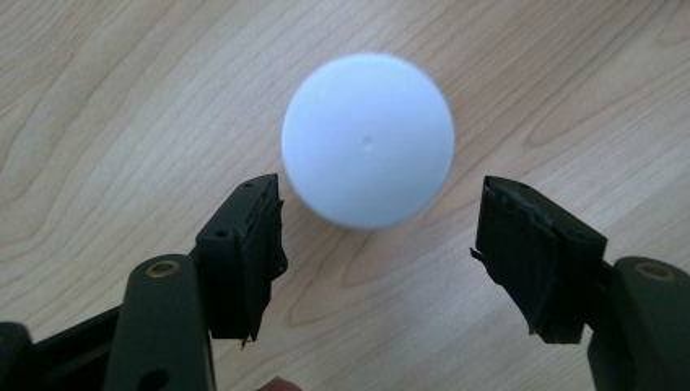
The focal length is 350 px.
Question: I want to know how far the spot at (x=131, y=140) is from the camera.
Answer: Roughly 13.3 cm from the viewpoint.

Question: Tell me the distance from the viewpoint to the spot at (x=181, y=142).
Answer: It's roughly 13.3 cm from the lens.

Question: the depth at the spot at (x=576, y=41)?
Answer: That's 12.9 cm.

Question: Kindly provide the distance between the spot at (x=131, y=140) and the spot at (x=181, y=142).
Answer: Around 1.9 cm, point to point.

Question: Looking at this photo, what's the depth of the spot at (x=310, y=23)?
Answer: 12.8 cm, roughly.

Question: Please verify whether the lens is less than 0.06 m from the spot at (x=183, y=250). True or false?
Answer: False

